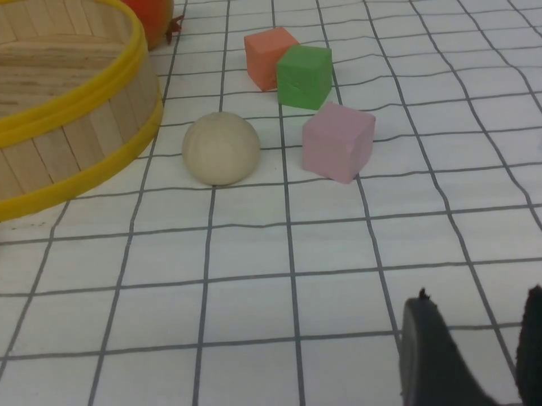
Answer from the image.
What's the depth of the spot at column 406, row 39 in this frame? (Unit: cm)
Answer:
Roughly 47.0 cm
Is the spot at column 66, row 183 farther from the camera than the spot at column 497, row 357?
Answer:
Yes
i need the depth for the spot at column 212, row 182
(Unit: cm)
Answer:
Roughly 32.5 cm
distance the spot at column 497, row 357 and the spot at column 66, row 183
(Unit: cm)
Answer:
Roughly 26.3 cm
